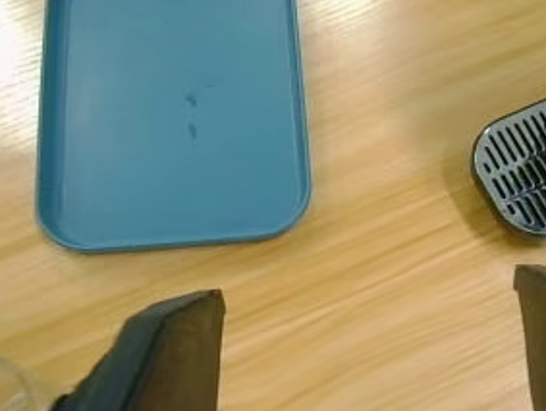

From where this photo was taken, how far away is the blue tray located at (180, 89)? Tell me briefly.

It's about 42.1cm away.

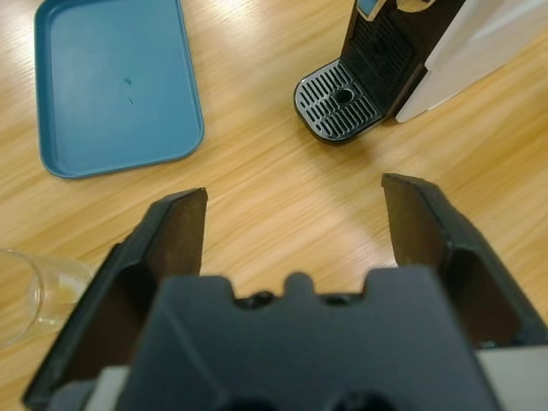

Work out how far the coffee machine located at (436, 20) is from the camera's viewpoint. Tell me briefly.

19.7cm from the camera.

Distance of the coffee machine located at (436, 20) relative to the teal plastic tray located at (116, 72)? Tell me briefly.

Roughly 32.5cm in a straight line.

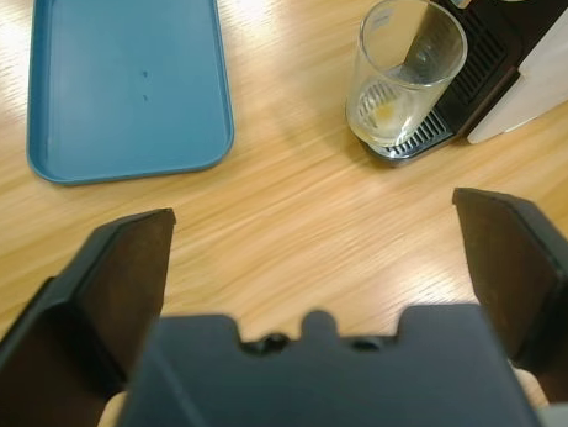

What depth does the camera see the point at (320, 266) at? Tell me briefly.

Its depth is about 29.8cm.

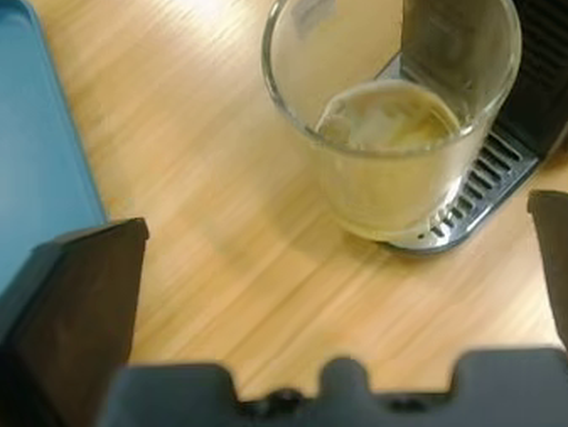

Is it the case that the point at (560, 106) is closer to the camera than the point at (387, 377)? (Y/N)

Y

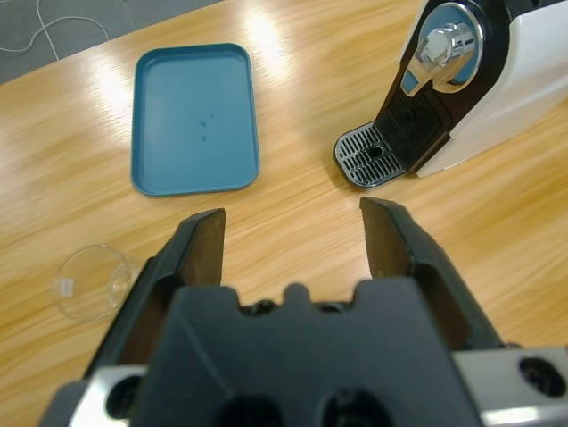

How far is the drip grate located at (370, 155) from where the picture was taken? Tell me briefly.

About 34.4cm.

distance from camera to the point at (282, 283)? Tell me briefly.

I'd estimate 32.0cm.

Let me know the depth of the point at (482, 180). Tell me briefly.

Looks like 35.7cm.

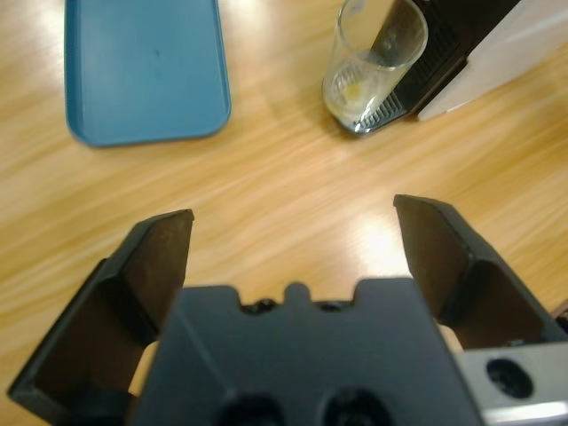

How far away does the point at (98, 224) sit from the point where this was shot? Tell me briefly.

26.8cm.

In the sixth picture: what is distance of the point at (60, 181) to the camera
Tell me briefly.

26.9cm.

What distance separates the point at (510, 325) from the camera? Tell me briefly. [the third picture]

Somewhere near 8.4cm.

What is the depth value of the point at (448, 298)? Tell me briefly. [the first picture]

About 33.1cm.

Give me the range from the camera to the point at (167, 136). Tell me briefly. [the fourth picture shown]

It's roughly 27.1cm from the lens.

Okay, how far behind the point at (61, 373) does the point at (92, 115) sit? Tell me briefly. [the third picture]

I'd say 26.5cm.

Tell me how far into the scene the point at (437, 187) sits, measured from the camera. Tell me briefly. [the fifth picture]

Roughly 35.5cm.

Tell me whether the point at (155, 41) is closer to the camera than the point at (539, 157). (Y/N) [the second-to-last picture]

N

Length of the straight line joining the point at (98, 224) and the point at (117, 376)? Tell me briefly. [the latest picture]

I'd say 24.8cm.

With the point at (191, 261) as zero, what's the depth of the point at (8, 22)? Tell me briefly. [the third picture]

The point at (8, 22) sits 7.2cm further back.

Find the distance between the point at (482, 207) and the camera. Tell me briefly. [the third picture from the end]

20.3cm or so.

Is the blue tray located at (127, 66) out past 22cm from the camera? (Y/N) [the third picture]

Y

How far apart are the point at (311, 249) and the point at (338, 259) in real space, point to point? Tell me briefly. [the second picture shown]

Straight line: 3.0cm.

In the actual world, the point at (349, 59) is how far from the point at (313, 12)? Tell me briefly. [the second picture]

Around 10.4cm.

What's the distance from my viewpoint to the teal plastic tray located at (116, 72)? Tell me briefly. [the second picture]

Its depth is about 35.2cm.

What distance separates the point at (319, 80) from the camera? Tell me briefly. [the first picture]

Roughly 41.2cm.

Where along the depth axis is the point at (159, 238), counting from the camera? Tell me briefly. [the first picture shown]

It's about 36.8cm away.

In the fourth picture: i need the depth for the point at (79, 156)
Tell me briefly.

Looks like 26.7cm.

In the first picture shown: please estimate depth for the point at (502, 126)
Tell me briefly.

I'd say 35.3cm.

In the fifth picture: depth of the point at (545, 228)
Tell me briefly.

Looks like 33.6cm.

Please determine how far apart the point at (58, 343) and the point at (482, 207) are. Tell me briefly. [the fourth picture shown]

approx 17.0cm

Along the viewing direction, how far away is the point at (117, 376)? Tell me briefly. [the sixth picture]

About 7.4cm.

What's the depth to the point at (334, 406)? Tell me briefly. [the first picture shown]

Around 31.2cm.

